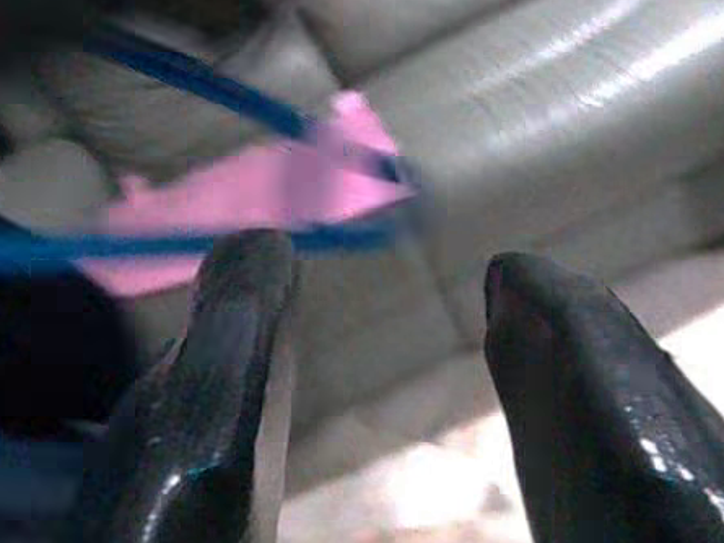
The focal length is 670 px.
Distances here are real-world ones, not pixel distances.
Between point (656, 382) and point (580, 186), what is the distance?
86.9cm

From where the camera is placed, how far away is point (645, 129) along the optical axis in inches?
34.35

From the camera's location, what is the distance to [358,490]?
99.0 centimetres

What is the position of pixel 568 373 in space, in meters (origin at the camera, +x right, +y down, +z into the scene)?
(0.022, 0.011, 0.070)

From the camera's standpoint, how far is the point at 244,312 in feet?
0.233

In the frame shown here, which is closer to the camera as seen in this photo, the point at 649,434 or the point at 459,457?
the point at 649,434

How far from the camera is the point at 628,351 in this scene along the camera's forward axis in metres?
0.068

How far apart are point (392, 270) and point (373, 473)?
0.325 meters

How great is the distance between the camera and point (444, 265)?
2.995ft

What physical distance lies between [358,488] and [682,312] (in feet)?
1.796

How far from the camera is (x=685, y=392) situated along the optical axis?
6.4 cm

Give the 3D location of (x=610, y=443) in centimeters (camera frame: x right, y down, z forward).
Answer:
(2.3, 1.6, 6.2)

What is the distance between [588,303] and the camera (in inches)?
2.94

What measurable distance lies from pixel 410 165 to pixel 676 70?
37.4cm

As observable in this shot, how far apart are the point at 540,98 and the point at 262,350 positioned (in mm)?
886

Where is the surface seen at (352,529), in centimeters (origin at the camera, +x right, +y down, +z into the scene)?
(-1.4, 36.4, 95.3)

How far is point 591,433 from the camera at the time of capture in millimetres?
64

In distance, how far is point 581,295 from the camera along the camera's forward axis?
0.251ft

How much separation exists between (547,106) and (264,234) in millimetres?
850

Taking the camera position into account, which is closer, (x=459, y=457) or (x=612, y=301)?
(x=612, y=301)
